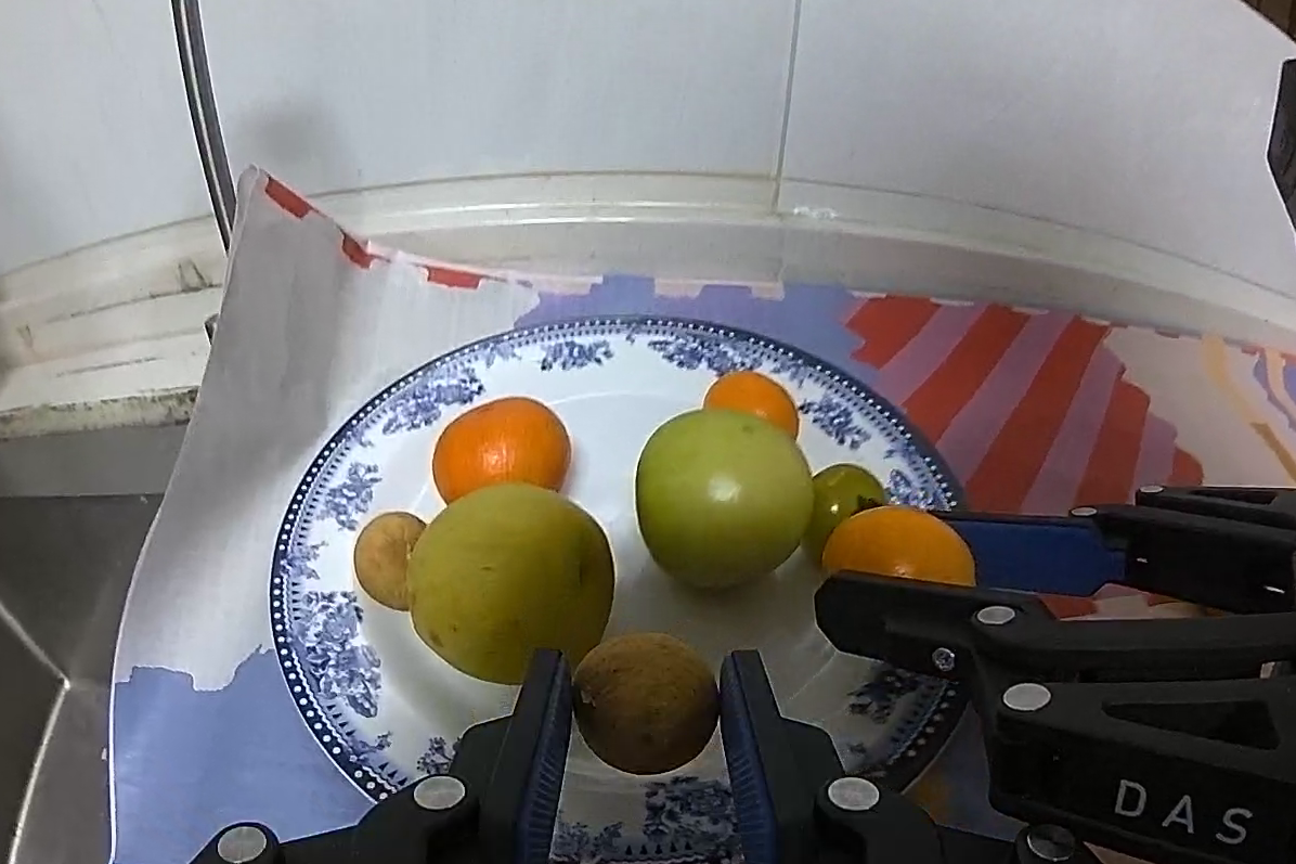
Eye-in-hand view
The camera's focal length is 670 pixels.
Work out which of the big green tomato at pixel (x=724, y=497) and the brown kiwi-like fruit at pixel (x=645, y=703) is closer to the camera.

Pretty sure it's the brown kiwi-like fruit.

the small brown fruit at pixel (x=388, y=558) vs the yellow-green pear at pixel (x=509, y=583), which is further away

The small brown fruit.

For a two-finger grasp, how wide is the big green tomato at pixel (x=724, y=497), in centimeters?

About 5 cm, judging by the image.

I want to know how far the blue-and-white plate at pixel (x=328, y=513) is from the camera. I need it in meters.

Depth: 0.20 m.

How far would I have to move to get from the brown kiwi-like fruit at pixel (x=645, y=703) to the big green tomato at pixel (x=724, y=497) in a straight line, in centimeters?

~7 cm

